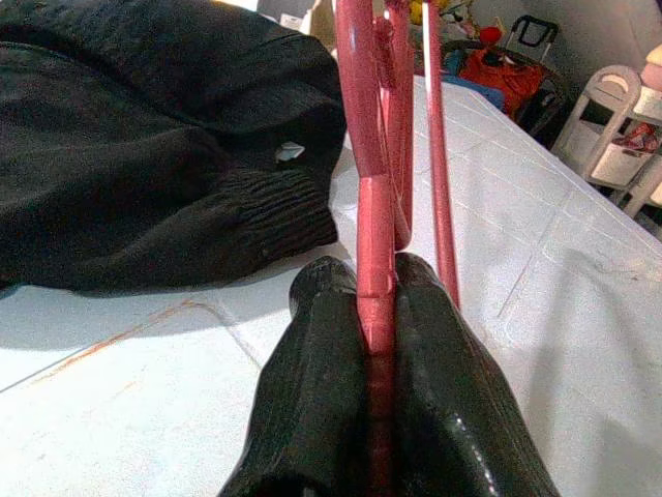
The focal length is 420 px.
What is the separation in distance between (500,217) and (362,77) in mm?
283

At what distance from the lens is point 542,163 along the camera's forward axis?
1.523 ft

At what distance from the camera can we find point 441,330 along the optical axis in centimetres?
6.4

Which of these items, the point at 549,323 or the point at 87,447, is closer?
the point at 87,447

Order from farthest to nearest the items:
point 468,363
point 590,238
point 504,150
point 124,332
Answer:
point 504,150
point 590,238
point 124,332
point 468,363

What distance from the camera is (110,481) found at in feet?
0.372

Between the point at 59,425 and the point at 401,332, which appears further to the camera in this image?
the point at 59,425

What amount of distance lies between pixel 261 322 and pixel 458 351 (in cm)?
11.7

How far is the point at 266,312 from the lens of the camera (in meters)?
0.172

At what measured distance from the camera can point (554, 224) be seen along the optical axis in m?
0.340

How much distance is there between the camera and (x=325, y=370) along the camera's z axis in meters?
0.059

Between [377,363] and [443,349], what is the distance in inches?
0.44

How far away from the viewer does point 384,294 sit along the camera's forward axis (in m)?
0.072

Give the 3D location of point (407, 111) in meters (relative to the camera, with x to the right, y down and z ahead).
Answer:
(0.021, -0.036, 0.113)

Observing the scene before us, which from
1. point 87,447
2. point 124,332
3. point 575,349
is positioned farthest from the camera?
point 575,349

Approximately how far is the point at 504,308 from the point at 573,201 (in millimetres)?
225

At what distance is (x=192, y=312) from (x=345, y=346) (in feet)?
0.385

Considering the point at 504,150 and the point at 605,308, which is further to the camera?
the point at 504,150

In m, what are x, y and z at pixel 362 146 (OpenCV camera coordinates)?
(0.006, -0.017, 0.076)

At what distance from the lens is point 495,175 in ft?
1.321

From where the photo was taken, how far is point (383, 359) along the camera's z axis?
67 millimetres

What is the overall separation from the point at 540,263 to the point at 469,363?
0.817 ft

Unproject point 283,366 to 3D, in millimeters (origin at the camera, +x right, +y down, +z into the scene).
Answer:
(-7, 19, 63)
